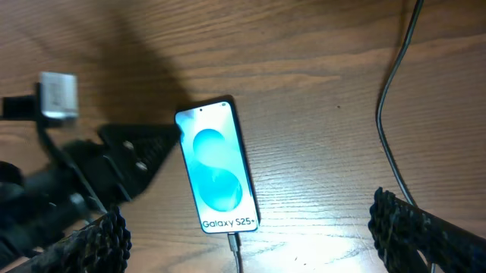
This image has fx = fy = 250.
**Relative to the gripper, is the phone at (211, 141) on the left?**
Yes.

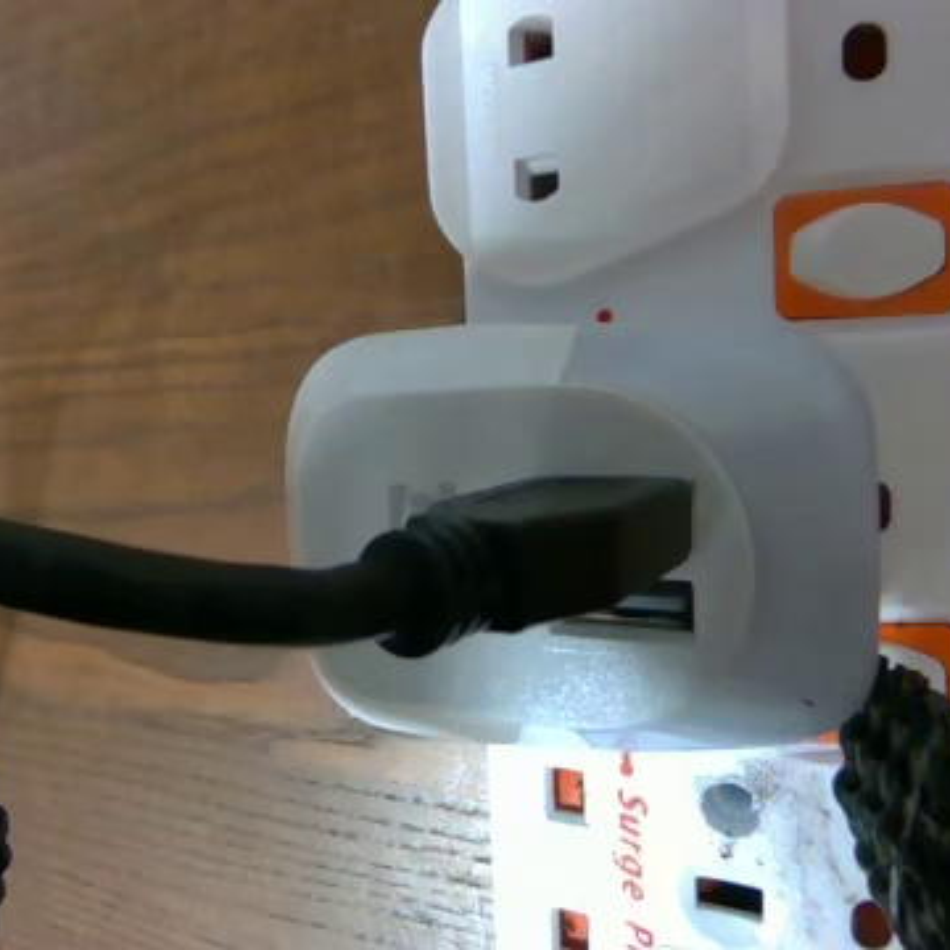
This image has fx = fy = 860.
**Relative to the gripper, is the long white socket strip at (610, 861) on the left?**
No.

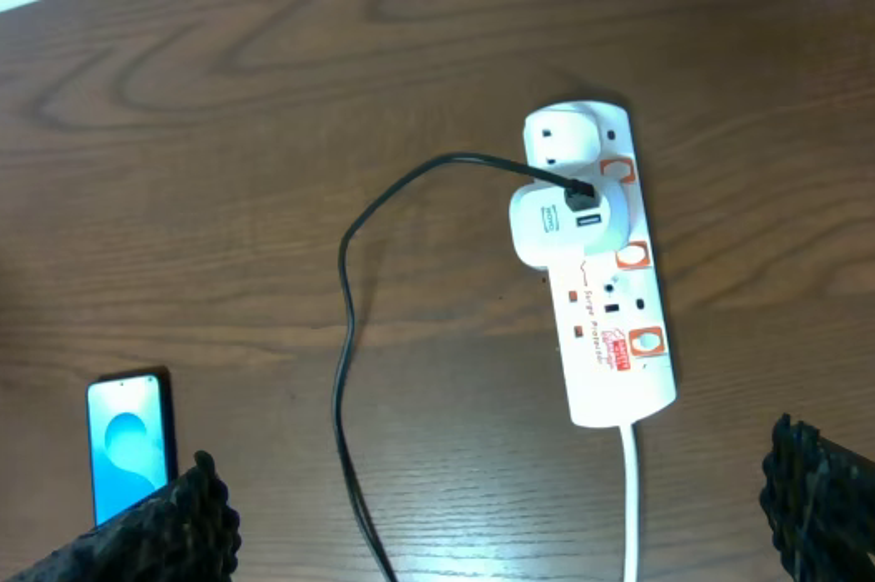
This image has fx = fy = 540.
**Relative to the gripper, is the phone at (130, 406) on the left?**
Yes.

